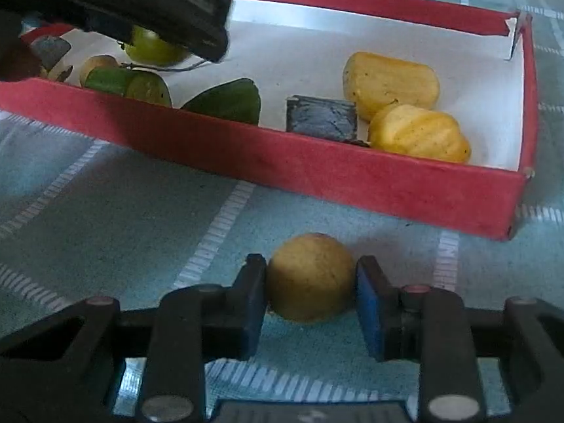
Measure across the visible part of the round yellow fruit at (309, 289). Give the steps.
Physical size ≈ 2.6 cm
Edge pixels: (306, 323), (314, 233)
Size in pixels = √((314 − 306)² + (323 − 233)²) = 90 px
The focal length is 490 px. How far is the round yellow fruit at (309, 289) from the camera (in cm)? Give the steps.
Depth = focal length × physical size / size in pixels = 490 × 2.6 / 90 = 14.2 cm
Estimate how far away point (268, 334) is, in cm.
15.2
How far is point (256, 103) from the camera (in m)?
0.227
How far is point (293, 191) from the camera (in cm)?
21.3
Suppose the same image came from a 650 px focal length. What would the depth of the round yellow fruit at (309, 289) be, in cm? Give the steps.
Depth = focal length × physical size / size in pixels = 650 × 2.6 / 90 = 18.8 cm
